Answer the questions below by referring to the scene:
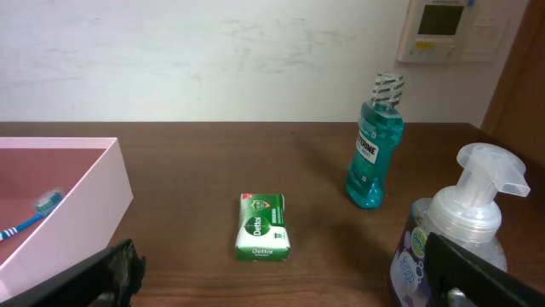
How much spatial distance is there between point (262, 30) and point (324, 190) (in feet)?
1.103

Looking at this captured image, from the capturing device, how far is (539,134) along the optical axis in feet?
1.795

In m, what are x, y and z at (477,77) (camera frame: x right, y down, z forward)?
(0.476, -0.173, 0.629)

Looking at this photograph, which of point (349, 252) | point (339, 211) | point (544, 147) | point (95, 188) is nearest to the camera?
point (95, 188)

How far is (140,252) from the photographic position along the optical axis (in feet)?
0.295

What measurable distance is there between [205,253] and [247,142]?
271 millimetres

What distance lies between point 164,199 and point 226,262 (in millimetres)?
140

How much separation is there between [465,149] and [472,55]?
54.1cm

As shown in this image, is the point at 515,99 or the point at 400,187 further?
the point at 515,99

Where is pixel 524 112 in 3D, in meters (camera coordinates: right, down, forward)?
(0.538, -0.085, 0.578)

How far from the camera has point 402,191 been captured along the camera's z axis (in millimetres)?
421

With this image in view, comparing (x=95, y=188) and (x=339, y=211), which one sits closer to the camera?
(x=95, y=188)

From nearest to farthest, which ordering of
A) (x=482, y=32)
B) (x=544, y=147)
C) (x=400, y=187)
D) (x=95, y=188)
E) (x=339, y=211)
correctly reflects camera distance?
(x=95, y=188) → (x=339, y=211) → (x=400, y=187) → (x=544, y=147) → (x=482, y=32)

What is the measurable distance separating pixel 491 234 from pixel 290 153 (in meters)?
0.344

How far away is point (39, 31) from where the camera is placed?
0.507 metres

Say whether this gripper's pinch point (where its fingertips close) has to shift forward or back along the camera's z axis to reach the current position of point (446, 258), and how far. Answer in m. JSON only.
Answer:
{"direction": "back", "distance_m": 0.020}

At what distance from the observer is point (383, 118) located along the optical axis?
32.5 centimetres

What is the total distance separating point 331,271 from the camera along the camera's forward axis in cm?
29.0

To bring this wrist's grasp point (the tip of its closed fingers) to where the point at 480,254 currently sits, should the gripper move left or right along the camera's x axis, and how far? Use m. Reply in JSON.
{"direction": "right", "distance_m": 0.148}

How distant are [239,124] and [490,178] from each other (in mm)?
495

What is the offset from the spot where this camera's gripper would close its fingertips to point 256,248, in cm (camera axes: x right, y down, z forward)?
(-1.4, 6.4, 19.0)

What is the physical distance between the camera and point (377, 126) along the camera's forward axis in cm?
33.2

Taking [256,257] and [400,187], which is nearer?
[256,257]

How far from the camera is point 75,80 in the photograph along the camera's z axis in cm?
55.4

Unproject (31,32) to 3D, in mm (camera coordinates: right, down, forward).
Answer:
(-440, -221, 506)

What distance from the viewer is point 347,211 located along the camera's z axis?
37.5 cm

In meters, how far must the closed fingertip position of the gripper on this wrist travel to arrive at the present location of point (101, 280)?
0.050
